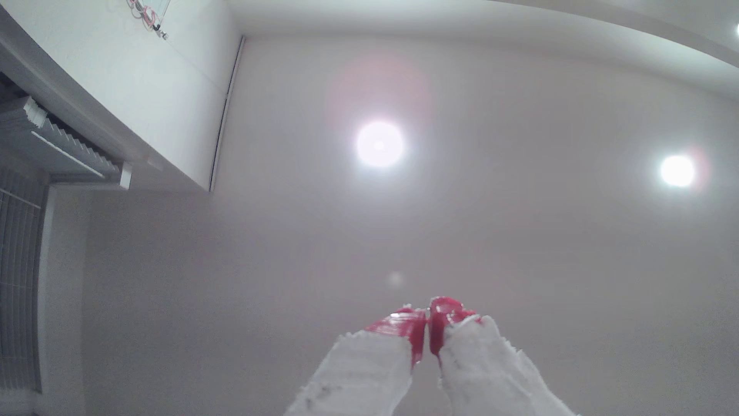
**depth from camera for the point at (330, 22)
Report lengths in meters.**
1.39

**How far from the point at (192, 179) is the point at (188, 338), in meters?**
0.44

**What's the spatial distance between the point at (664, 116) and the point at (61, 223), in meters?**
2.02

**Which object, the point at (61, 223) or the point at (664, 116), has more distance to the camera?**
point at (664, 116)

